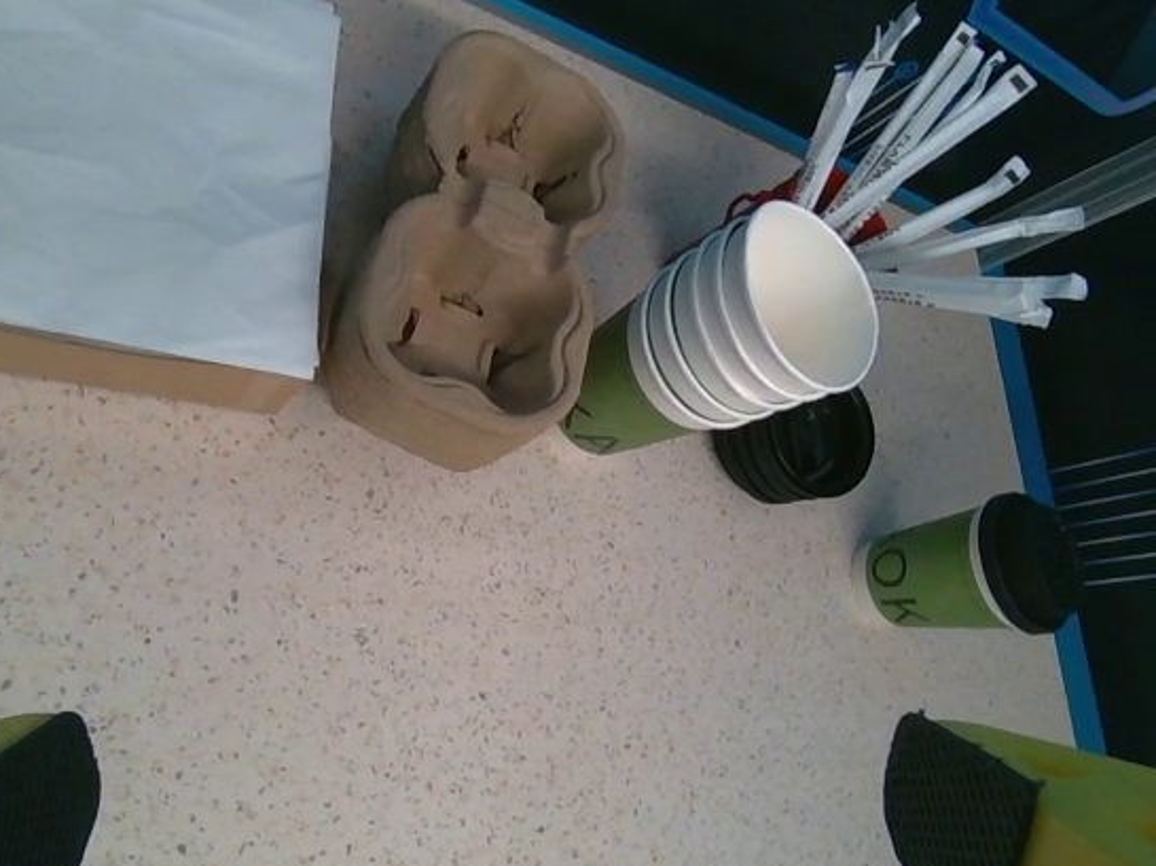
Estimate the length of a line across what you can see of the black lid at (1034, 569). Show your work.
True size: about 8.6 cm
Opposite edges: (1004, 494), (1057, 627)
Apparent size = sqrt((1057 - 1004)^2 + (627 - 494)^2) = 143 px
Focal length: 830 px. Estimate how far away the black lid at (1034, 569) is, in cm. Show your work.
Distance from the camera = focal length * true size / apparent size = 830 * 8.6 / 143 = 49.9 cm
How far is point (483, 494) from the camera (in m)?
0.455
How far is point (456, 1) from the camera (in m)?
0.546
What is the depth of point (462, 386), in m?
0.348
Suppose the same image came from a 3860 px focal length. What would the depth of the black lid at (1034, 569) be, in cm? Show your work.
Distance from the camera = focal length * true size / apparent size = 3860 * 8.6 / 143 = 232.1 cm
